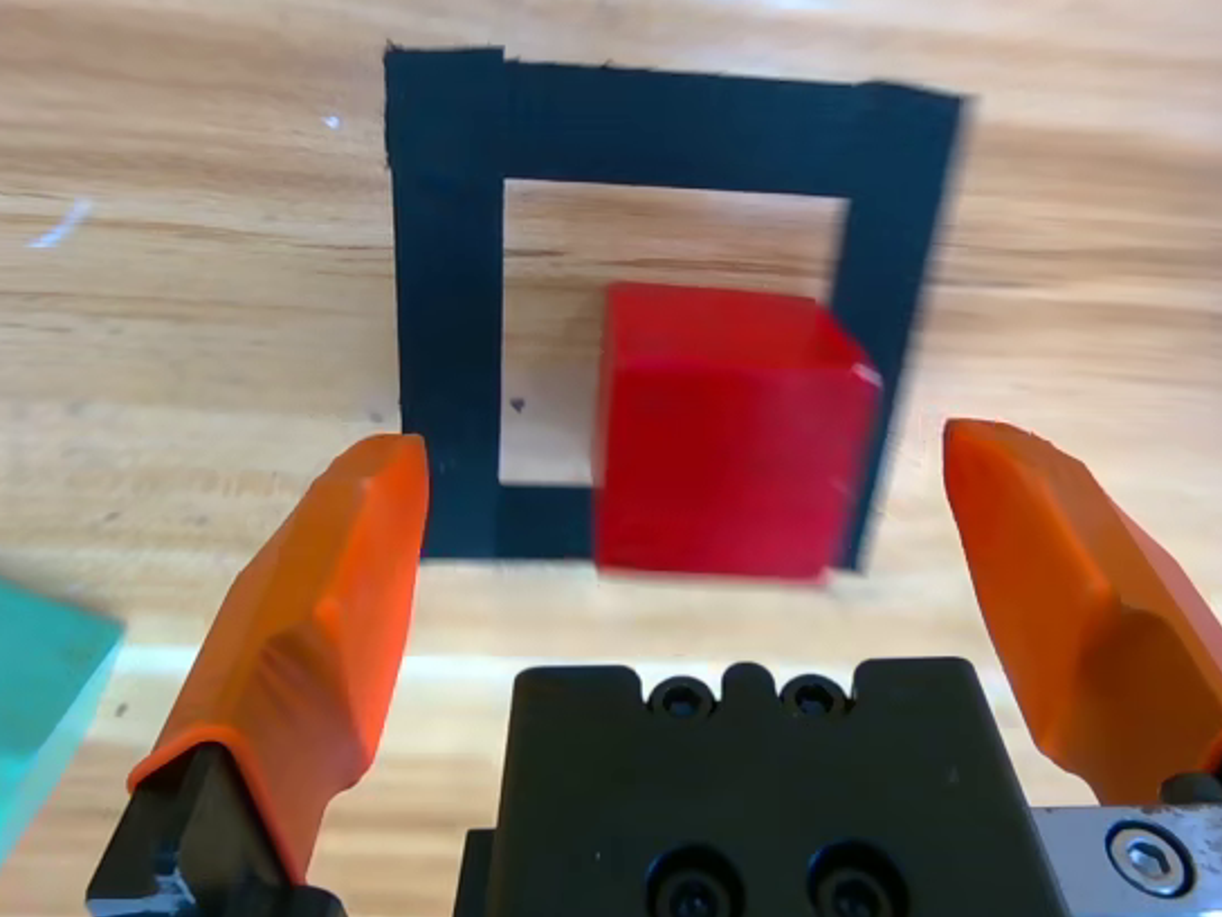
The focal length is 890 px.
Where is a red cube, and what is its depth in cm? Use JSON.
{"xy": [737, 405], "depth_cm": 13.4}
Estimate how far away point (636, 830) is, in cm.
6.6
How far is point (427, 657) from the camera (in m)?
0.20
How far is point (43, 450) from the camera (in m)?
0.18
